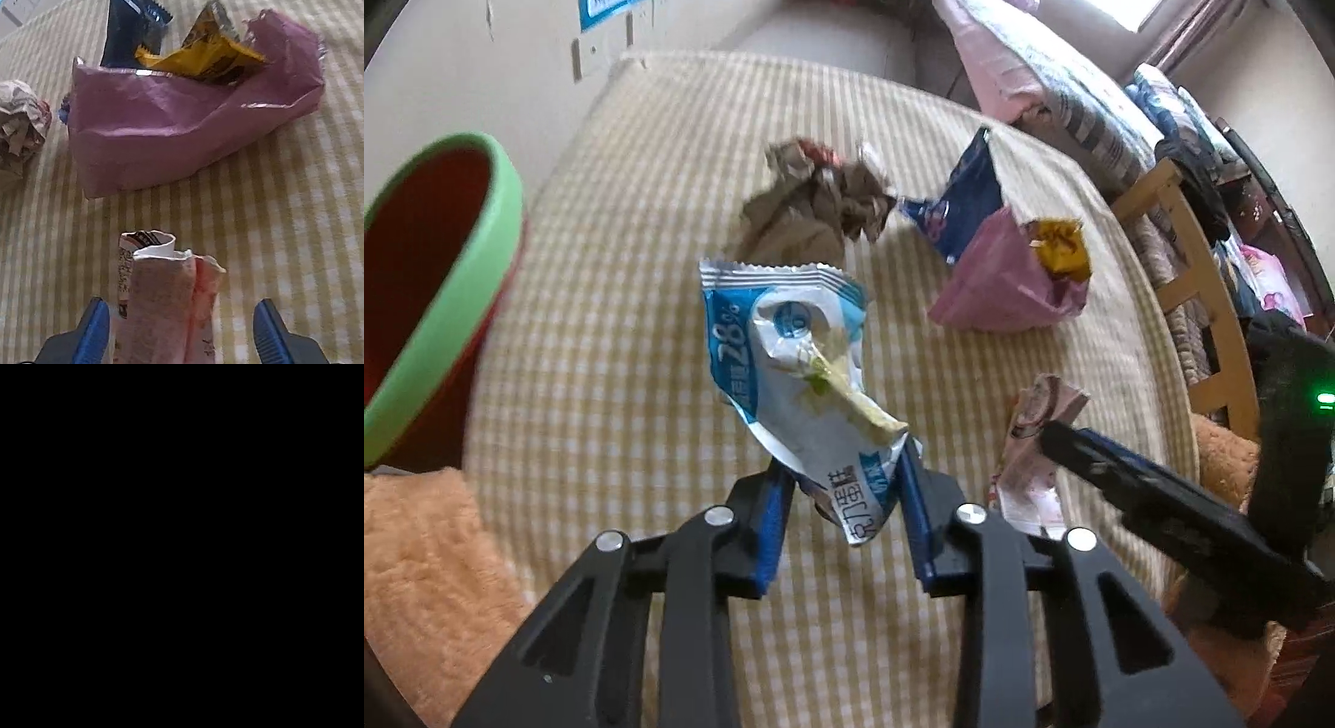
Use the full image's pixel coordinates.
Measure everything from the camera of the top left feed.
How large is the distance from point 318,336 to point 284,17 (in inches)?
5.62

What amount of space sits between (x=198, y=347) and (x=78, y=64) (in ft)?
0.447

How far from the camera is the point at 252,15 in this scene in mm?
214

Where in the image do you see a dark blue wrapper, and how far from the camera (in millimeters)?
(131, 19), 193 millimeters

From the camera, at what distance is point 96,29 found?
0.282 metres

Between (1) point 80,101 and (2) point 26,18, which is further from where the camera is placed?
(2) point 26,18

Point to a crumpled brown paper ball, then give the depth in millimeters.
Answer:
(0, 137), 199 millimeters

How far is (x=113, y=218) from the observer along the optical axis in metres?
0.180

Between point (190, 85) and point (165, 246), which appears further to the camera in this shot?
point (190, 85)

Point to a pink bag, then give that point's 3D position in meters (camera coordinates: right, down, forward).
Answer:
[190,120], at (0.004, -0.027, 0.151)

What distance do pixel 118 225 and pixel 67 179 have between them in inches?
2.15

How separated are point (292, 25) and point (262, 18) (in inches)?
0.58

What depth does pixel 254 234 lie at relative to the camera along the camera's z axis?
0.482ft

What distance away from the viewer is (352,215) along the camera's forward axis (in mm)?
133

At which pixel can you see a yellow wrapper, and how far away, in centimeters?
(206, 58), 15.0 centimeters

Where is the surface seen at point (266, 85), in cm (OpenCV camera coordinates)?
(3.8, -4.4, 14.8)

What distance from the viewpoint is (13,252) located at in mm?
198

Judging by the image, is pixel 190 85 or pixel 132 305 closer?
pixel 132 305

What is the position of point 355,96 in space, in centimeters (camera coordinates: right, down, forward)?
(8.8, -4.6, 15.8)

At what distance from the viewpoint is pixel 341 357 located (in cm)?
10.9

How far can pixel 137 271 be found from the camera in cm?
11.2
